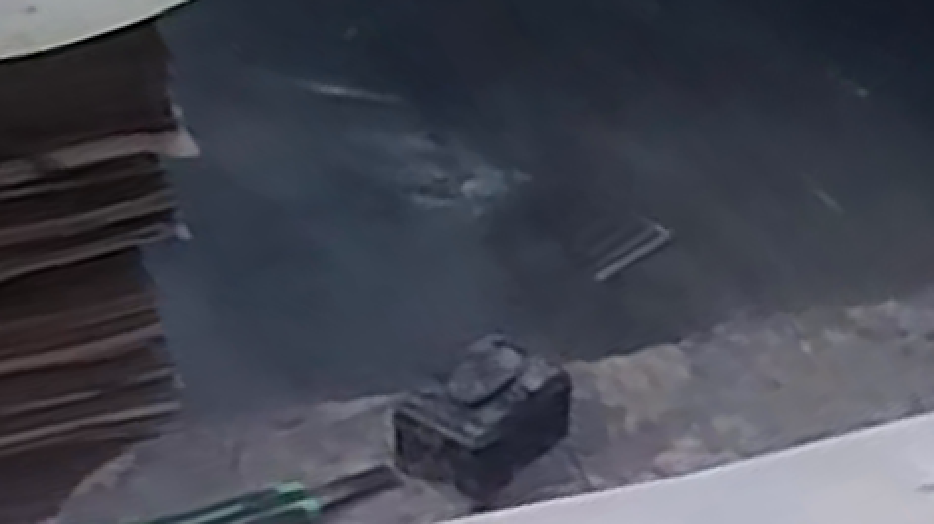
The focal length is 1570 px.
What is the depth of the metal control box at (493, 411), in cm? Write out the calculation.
Opposite edges: (414, 475), (550, 361)
Actual span ~ 11.9 cm
Span in the image = sqrt((550 - 414)**2 + (475 - 361)**2) = 177 px
Distance from the camera = focal length * actual span / span in the image = 1570 * 11.9 / 177 = 105.6 cm
